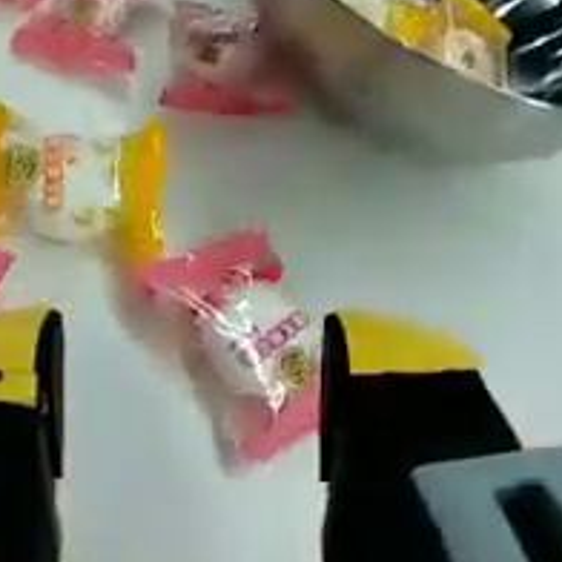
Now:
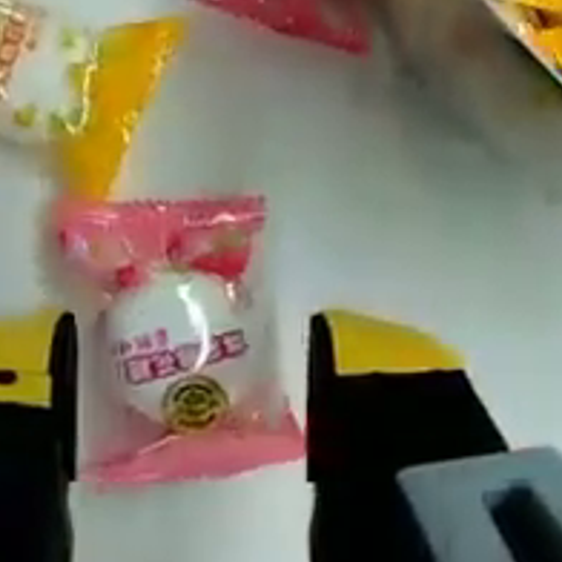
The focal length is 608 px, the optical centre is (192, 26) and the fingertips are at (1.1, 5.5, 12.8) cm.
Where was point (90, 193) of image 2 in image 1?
[143, 262]
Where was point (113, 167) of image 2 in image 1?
[154, 238]
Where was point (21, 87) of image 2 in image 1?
[74, 194]
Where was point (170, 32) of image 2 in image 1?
[161, 131]
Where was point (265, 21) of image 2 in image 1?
[216, 110]
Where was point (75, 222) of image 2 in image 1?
[149, 282]
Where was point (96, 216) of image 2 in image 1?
[157, 276]
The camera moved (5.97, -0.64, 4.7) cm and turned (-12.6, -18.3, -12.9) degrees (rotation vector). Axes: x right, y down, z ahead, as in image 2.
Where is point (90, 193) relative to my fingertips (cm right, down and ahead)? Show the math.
Same point in image 1: (143, 262)
Lens distortion: large, but it mostly cancels out here
Without the rotation = (143, 262) rotated by (12.6, 18.3, 12.9) degrees = (301, 126)
Disparity in x = 301 - 90 = 211 px
Pixels from centre = 301 - 192 = 109 px
Depth = (focal length · move right - pixels from centre · move ahead) / disparity = (608 · 5.97 - 109 · 4.7) / 211 = (3629.76 - 512.3) / 211 = 3117.46 / 211 = 14.8 cm
Right of the camera ≈ -2.6 cm
Down from the camera ≈ 4.2 cm
Offset = (right, down, depth) - fingertips = (-2.6, 4.2, 14.8) - (1.1, 5.5, 12.8) = (-3.7, -1.3, 2.0) cm
Is that point where the fingertips would close? no
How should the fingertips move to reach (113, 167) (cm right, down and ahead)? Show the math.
Same point in image 1: (154, 238)
Lens distortion: small
Without the rotation = (154, 238) rotated by (12.6, 18.3, 12.9) degrees = (317, 108)
Disparity in x = 317 - 113 = 204 px
Pixels from centre = 317 - 192 = 125 px
Depth = (focal length · move right - pixels from centre · move ahead) / disparity = (608 · 5.97 - 125 · 4.7) / 204 = (3629.76 - 587.5) / 204 = 3042.26 / 204 = 14.9 cm
Right of the camera = (x - centre x) · depth / focal length = (113 - 192) · 14.9 / 608 = -1.9 cm
Down from the camera = (y - centre y) · depth / focal length = (167 - 26) · 14.9 / 608 = 3.5 cm
Offset = (right, down, depth) - fingertips = (-1.9, 3.5, 14.9) - (1.1, 5.5, 12.8) = (-3.0, -2.0, 2.1) cm
Is that point where the fingertips would close? no
